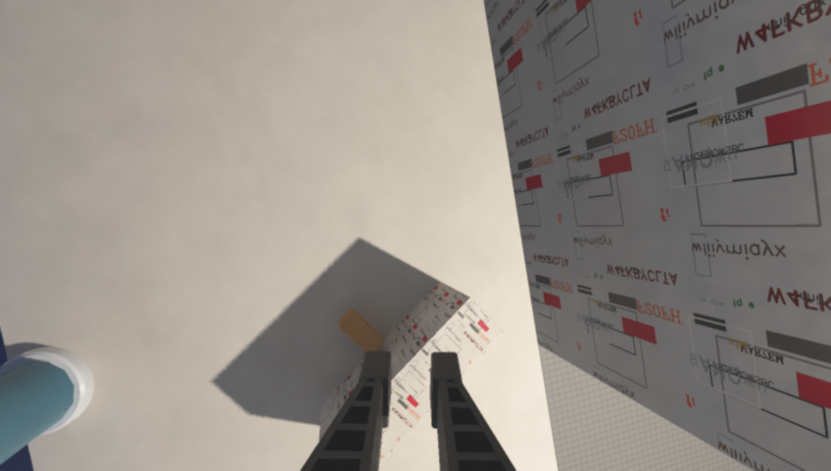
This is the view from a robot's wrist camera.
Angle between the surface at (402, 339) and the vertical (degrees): 0°
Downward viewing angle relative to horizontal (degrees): 79°
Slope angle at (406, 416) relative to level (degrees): 0°
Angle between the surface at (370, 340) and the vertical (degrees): 89°
